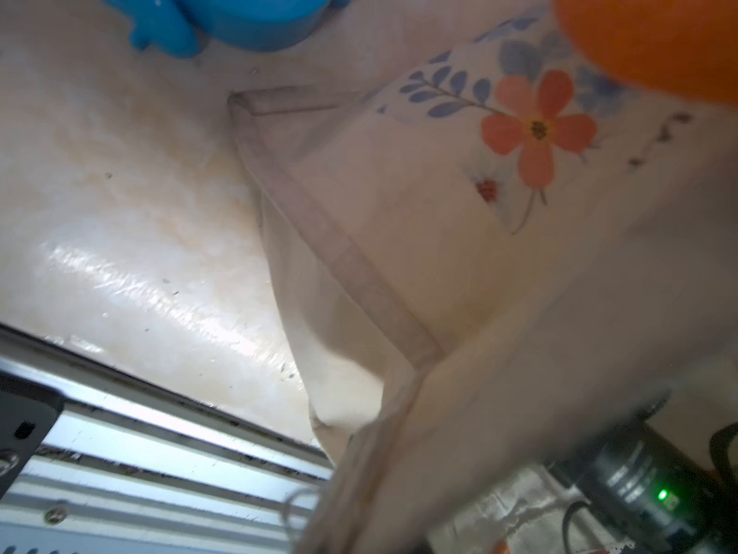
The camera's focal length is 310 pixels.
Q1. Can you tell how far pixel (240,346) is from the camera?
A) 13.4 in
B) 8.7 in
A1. B)

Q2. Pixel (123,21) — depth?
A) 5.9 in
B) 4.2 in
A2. A)

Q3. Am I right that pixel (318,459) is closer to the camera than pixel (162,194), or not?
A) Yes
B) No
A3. B)

